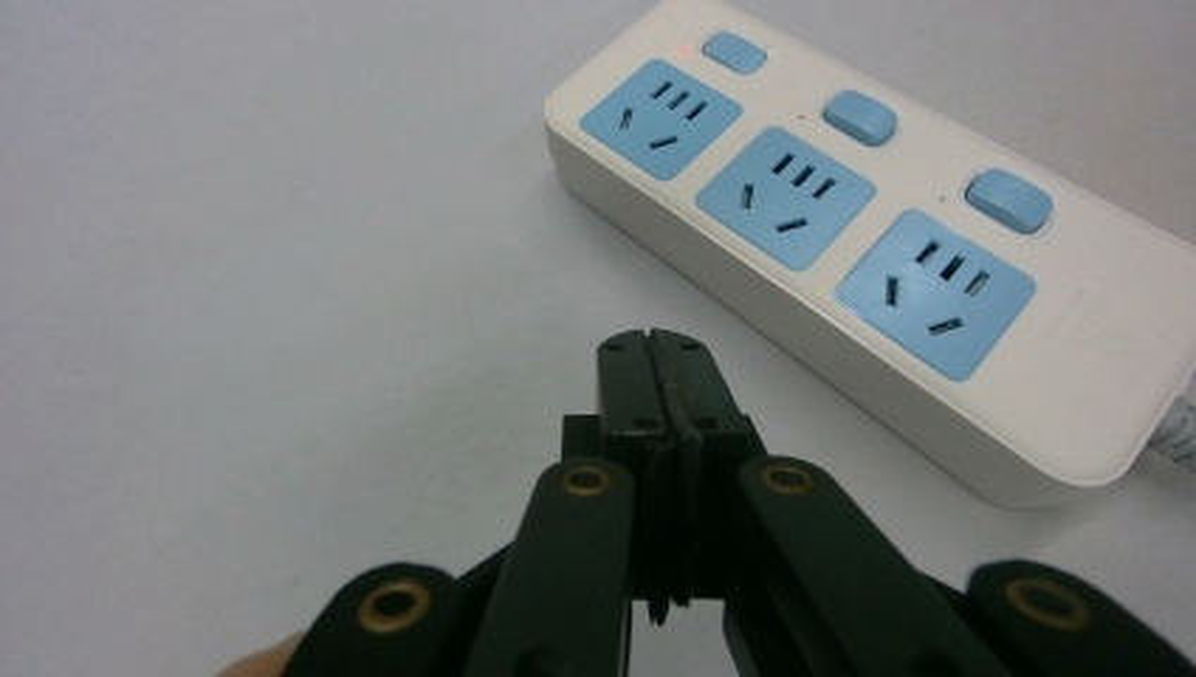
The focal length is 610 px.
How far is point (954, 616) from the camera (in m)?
0.05
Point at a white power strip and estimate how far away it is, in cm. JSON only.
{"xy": [952, 280], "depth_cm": 14.3}
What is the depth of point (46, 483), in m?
0.17
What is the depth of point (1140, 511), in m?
0.15
